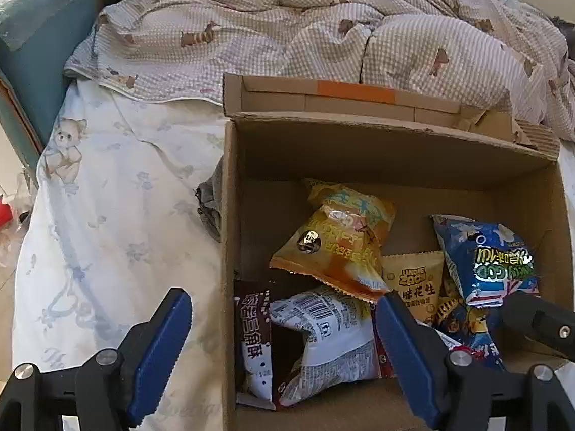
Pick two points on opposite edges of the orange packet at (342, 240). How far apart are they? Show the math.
True size ≈ 6.9 cm
Edges: (327, 284), (359, 192)
Apparent size = √((359 - 327)² + (284 - 192)²) = 97 px
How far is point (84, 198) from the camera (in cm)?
31.0
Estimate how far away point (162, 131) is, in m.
0.387
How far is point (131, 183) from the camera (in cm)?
33.2
